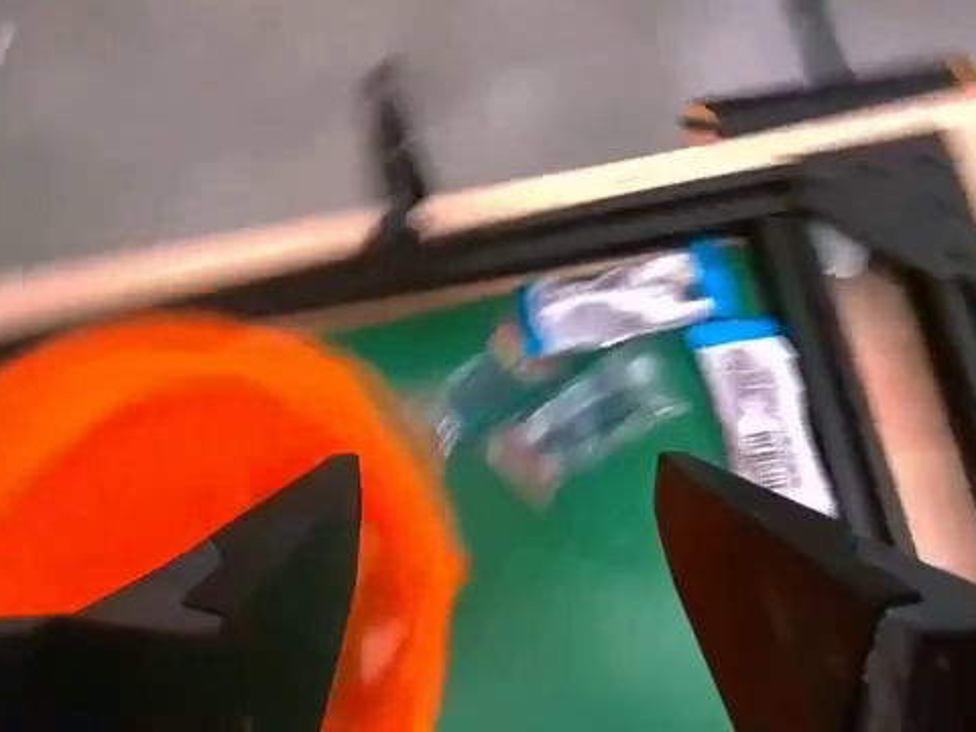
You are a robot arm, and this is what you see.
How far should the end effector advance along its axis to be level with the orange bucket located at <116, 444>? -> Approx. 7.0cm.
Give me the fingertip distance to the dark bar located at <855, 458>. -> Approx. 19.0cm.
How far to the left or right of where the gripper is pointing is the orange bucket? -> Left: 10.7cm.
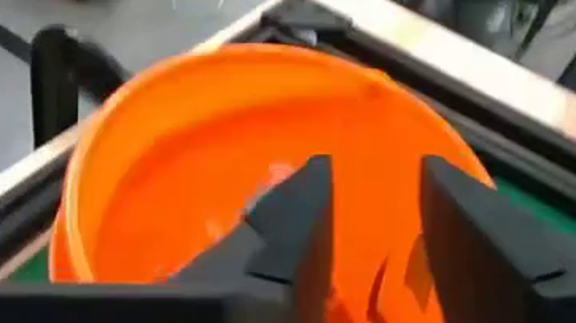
How far should the end effector advance along its axis to be level with the orange bucket located at <225, 116>? -> Approx. 10.8cm.
How far to the left or right of where the gripper is pointing is the orange bucket located at <225, 116>? -> Left: 5.8cm.
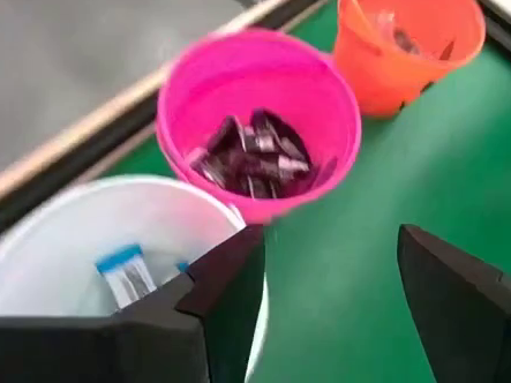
How far should the end effector advance along its axis to be level with the pink bucket located at <247, 70>? -> Approx. 24.0cm.
How far to the left or right of where the gripper is pointing is the pink bucket located at <247, 70>? -> Left: 5.8cm.
